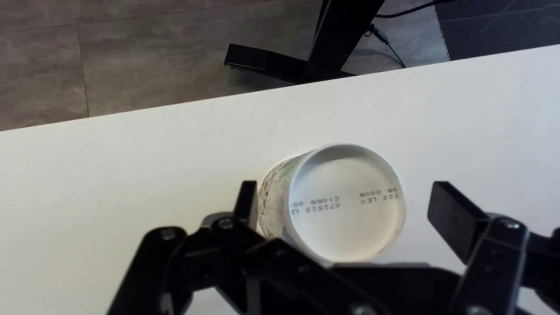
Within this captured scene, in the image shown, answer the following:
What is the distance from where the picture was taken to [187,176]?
269mm

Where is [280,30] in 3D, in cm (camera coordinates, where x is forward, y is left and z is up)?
(124.3, 0.8, 49.8)

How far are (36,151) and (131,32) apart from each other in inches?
43.37

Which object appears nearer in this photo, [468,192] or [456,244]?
[456,244]

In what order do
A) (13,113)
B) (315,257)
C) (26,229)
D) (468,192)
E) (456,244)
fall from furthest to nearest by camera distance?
(13,113) → (468,192) → (26,229) → (315,257) → (456,244)

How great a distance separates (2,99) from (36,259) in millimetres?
1204

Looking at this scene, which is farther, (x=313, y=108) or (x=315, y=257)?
(x=313, y=108)

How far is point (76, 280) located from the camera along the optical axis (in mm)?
248

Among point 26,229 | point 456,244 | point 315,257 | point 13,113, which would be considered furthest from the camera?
point 13,113

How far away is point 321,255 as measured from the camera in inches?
6.46

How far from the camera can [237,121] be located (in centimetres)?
28.1

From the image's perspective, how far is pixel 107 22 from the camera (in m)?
1.19

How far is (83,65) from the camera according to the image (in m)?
1.16

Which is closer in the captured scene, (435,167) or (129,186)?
(129,186)

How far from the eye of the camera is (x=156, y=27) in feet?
3.94

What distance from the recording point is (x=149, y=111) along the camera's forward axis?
0.906 feet

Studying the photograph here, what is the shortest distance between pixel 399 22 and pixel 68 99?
50.96 inches

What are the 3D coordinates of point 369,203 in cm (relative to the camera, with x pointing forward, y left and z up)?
(17.2, -4.6, -2.4)

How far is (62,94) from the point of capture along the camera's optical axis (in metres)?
1.13

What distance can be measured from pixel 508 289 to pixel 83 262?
27.6 cm

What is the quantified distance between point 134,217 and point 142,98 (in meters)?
1.00

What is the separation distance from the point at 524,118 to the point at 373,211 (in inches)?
9.31

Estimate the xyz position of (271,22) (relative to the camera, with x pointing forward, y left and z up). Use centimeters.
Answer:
(124.5, 4.5, 52.9)
